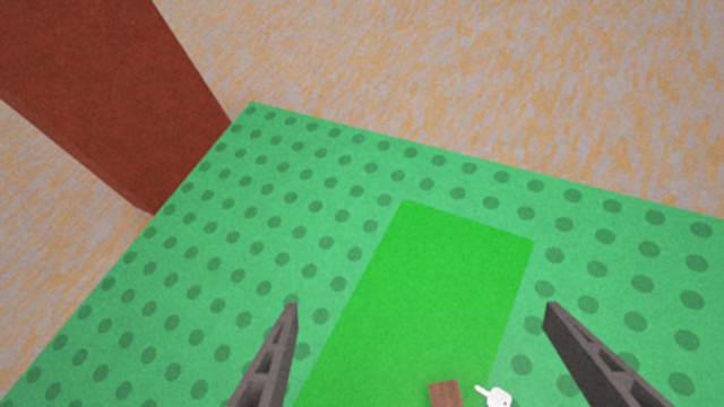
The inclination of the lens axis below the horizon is 55 deg.
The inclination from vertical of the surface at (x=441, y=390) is 90 deg.
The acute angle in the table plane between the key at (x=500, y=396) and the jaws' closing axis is 33 deg.
